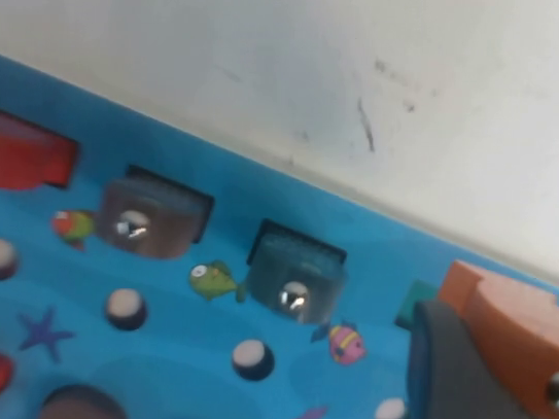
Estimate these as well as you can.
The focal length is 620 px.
Q: What distance is the board located at (166, 314) from the camera at? Measure in cm. Answer in a sentence.
A: The camera sees the board located at (166, 314) at a depth of 18.2 centimeters.
Q: Looking at this photo, what's the depth of the surface at (91, 116)? Measure in cm. Answer in a sentence.
A: From the viewpoint of this photo, the surface at (91, 116) is 17.1 centimeters away.
Q: I'm wondering how far the surface at (109, 80) is from the board located at (166, 314). Measure in cm. Answer in a sentence.
A: distance from the board located at (166, 314) to the surface at (109, 80) is roughly 6.8 centimeters
Q: So how far away from us is the surface at (128, 88) in this picture? Measure in cm. Answer in a sentence.
A: Measured from the camera, the surface at (128, 88) is 17.3 centimeters away.
Q: Distance of the surface at (78, 109) from camera < 8.1 centimeters? (Y/N)
A: N
Q: How far into the scene is the surface at (109, 80), counting from the camera? Measure in cm. Answer in a sentence.
A: From the lens, the surface at (109, 80) is about 17.3 centimeters away.
